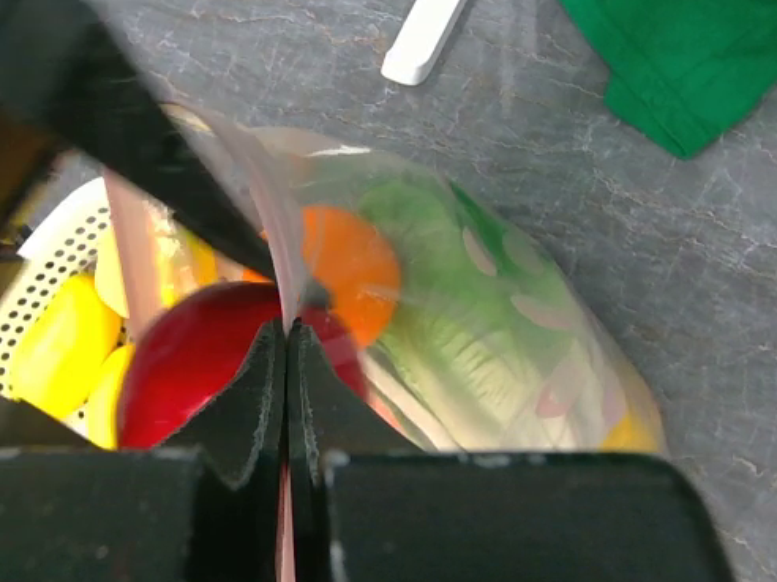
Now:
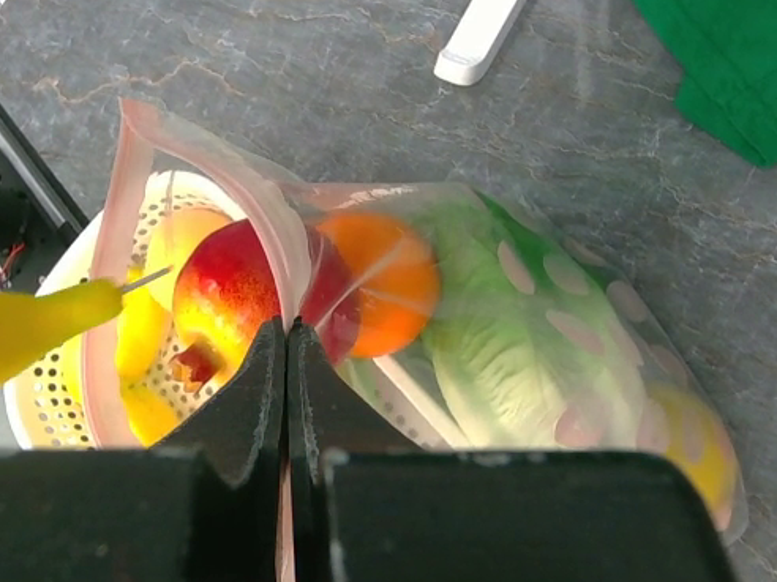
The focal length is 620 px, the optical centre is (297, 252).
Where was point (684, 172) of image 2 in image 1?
[615, 164]
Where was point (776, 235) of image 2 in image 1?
[696, 220]
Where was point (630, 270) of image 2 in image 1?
[572, 256]
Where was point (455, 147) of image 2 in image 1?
[403, 145]
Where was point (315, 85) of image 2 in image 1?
[262, 86]
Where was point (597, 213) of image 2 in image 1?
[539, 204]
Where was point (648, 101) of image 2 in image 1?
[580, 99]
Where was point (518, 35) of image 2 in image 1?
[459, 37]
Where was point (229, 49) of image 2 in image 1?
[172, 50]
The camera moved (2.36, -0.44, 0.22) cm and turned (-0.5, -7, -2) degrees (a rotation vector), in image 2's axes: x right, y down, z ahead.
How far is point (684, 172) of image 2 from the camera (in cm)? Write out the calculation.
Same point in image 1: (615, 164)
Lens distortion: small
Without the rotation = (615, 164) rotated by (0.5, 7, 2) degrees = (721, 165)
Disparity in x = 721 - 684 = 37 px
Pixels from centre = 721 - 297 = 424 px
Depth = (focal length * move right - pixels from centre * move ahead) / disparity = (620 * 2.36 - 424 * 0.22) / 37 = (1463.2 - 93.28) / 37 = 1369.92 / 37 = 37.0 cm
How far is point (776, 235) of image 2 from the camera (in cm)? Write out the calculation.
Same point in image 1: (696, 220)
Lens distortion: small
Without the rotation = (696, 220) rotated by (0.5, 7, 2) degrees = (814, 228)
Disparity in x = 814 - 776 = 38 px
Pixels from centre = 814 - 297 = 517 px
Depth = (focal length * move right - pixels from centre * move ahead) / disparity = (620 * 2.36 - 517 * 0.22) / 38 = (1463.2 - 113.74) / 38 = 1349.46 / 38 = 35.5 cm
